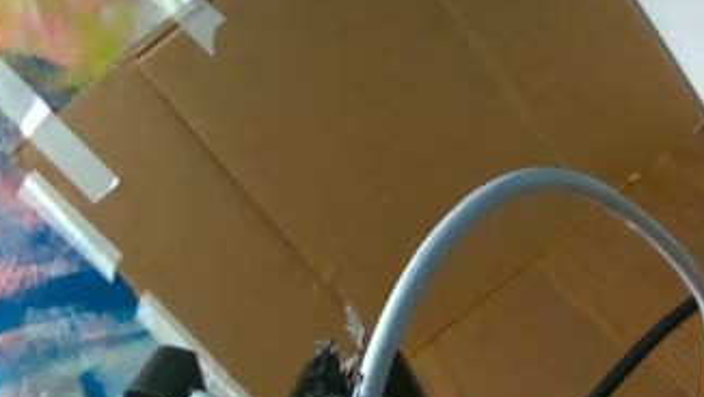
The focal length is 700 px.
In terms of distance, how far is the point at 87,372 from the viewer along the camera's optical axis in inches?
40.37

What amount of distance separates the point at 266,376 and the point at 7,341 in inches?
14.69

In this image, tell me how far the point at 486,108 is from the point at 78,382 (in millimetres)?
712

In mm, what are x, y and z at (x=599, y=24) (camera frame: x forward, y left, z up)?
(995, -355, 250)

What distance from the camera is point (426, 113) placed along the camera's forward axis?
0.994 meters

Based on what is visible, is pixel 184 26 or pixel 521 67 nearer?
pixel 184 26

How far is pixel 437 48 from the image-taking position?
0.974m

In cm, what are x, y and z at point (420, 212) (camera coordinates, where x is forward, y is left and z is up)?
(102.8, -10.0, -1.9)

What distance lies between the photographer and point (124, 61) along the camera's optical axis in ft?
3.044

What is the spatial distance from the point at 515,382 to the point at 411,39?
471mm

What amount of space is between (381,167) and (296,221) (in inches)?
5.63

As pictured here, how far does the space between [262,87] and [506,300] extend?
46.6cm

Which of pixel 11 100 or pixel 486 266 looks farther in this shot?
pixel 486 266

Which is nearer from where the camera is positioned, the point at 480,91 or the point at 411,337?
the point at 480,91

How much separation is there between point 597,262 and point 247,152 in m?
0.502

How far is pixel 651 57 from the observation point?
1.017m

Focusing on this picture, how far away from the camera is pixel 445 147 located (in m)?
1.009

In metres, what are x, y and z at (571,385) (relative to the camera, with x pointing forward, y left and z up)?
(0.812, -0.249, -0.211)

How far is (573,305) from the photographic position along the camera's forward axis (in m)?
0.926

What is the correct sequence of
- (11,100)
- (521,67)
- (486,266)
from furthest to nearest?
(486,266) → (521,67) → (11,100)

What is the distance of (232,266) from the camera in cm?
101.2

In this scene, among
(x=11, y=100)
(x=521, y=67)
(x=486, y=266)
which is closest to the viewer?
(x=11, y=100)

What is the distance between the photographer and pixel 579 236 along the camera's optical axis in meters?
1.038
